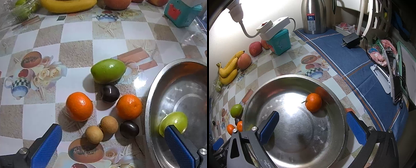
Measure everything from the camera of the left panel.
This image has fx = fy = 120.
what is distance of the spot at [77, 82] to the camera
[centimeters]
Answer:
Around 20.4 centimeters.
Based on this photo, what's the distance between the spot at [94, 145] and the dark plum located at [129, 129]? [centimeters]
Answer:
Around 5.7 centimeters.
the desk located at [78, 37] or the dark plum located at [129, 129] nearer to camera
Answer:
The dark plum, it seems.
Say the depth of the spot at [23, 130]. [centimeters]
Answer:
The spot at [23, 130] sits about 16.9 centimeters away.
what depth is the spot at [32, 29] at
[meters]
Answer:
0.259 meters from the camera.
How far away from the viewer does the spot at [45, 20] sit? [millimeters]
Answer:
270 millimeters or so.
